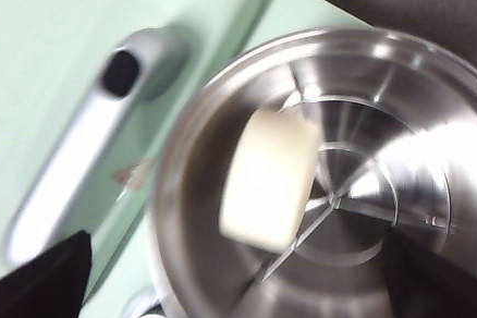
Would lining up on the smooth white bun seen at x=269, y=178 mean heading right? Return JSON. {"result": true}
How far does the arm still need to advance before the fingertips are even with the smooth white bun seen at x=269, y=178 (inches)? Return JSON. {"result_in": 3.0}
